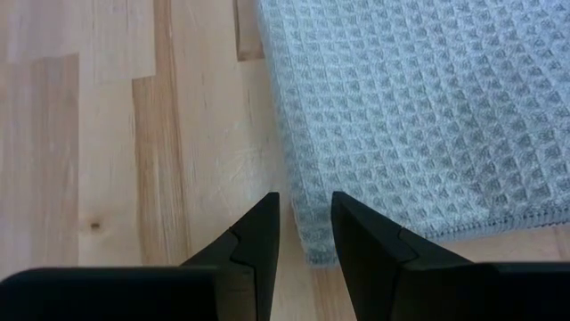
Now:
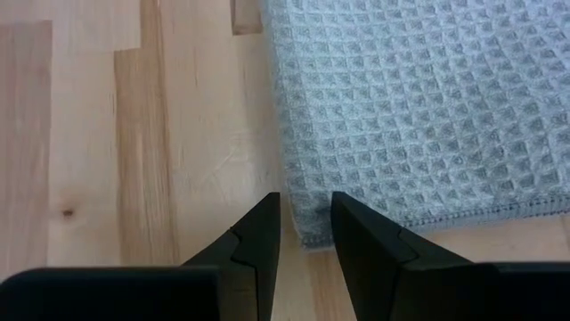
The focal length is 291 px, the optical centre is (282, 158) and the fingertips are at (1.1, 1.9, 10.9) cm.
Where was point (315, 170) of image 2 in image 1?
[316, 187]
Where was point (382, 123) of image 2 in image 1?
[379, 142]
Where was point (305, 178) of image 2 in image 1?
[307, 196]
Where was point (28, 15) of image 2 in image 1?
[57, 49]
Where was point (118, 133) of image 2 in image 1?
[137, 153]
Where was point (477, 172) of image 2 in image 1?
[472, 187]
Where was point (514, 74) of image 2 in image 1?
[503, 92]
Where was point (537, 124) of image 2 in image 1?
[525, 140]
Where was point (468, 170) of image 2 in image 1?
[463, 185]
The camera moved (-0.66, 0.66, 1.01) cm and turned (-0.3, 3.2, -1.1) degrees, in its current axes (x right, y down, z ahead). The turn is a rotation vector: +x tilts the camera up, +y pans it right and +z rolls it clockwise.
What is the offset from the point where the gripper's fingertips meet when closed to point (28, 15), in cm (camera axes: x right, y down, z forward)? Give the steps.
Same point in image 1: (57, 49)
Lens distortion: small
Corrected for the turn = (57, 49) rotated by (0.3, -3.2, 1.1) degrees = (32, 37)
Shift in y = 37 - 15 = 22 px
Pixels from centre = 37 - 158 = -121 px
Depth = (focal length · move down - pixels from centre · move ahead) / shift = (291 · 0.66 - (-121) · 1.01) / 22 = (192.06 - (-122.21)) / 22 = 314.27 / 22 = 14.3 cm
Right of the camera ≈ -12.7 cm
Down from the camera ≈ -7.1 cm
Offset = (right, down, depth) - fingertips = (-12.7, -7.1, 14.3) - (1.1, 1.9, 10.9) = (-13.8, -9.0, 3.4) cm
Is that point where the fingertips would close? no
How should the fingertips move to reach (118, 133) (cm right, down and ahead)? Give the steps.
Same point in image 1: (137, 153)
Lens distortion: small
Corrected for the turn = (137, 153) rotated by (0.3, -3.2, 1.1) degrees = (116, 148)
Shift in y = 148 - 133 = 15 px
Pixels from centre = 148 - 158 = -10 px
Depth = (focal length · move down - pixels from centre · move ahead) / shift = (291 · 0.66 - (-10) · 1.01) / 15 = (192.06 - (-10.1)) / 15 = 202.16 / 15 = 13.5 cm
Right of the camera = (x - centre x) · depth / focal length = (118 - 282) · 13.5 / 291 = -7.6 cm
Down from the camera = (y - centre y) · depth / focal length = (133 - 158) · 13.5 / 291 = -1.2 cm
Offset = (right, down, depth) - fingertips = (-7.6, -1.2, 13.5) - (1.1, 1.9, 10.9) = (-8.7, -3.1, 2.6) cm
Is that point where the fingertips would close? no
